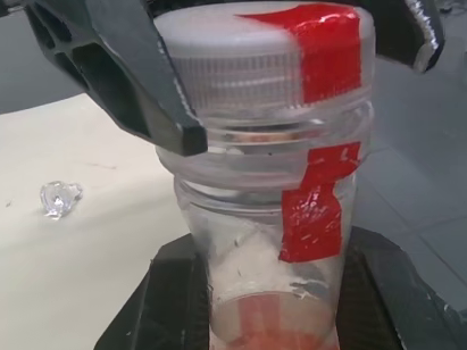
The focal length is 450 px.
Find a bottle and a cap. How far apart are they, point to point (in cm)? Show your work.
Bottle: at (275, 74), depth ~ 6.0 cm
Cap: at (252, 60), depth ~ 6.0 cm
Offset across the image ~ 0.4 cm
Depth offset = 6.0 - 6.0 = 0.0 cm
Straight-line distance = sqrt(offset across the image**2 + depth offset**2) = sqrt(0.4**2 + 0.0**2) = 0.4 cm
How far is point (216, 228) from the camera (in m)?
0.07
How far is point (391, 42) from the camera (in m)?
0.07
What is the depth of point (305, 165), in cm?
6.7
